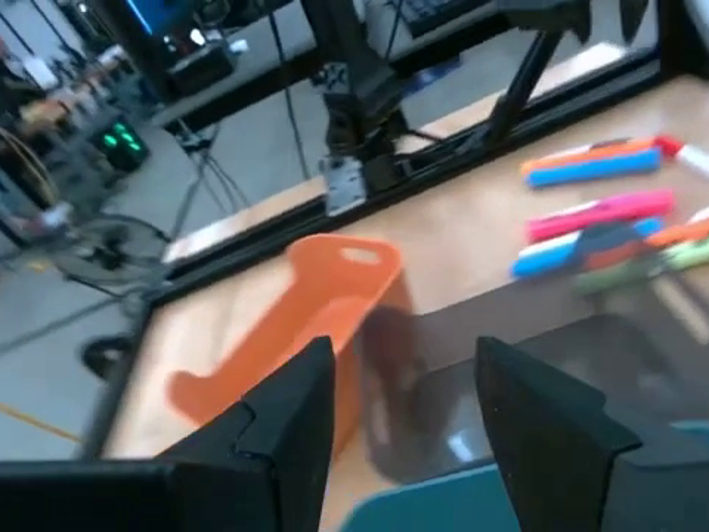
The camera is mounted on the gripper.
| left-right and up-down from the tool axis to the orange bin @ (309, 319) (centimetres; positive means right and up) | -5.9, -15.6 |
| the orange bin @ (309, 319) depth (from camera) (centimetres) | 48.4 |
